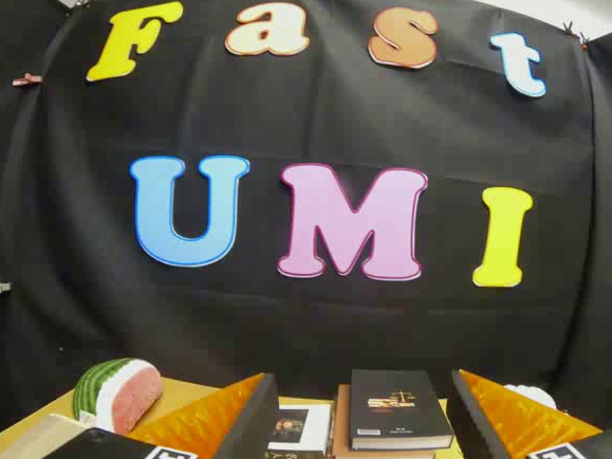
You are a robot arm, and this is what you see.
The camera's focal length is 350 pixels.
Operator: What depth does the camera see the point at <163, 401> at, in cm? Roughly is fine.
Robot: 71 cm
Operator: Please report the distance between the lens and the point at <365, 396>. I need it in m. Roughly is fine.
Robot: 0.59 m
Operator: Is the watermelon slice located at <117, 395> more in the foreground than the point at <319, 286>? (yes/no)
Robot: Yes
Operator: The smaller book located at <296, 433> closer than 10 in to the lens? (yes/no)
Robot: No
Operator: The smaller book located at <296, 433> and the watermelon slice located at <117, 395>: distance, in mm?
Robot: 364 mm
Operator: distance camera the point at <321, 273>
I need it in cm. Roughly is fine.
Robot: 89 cm
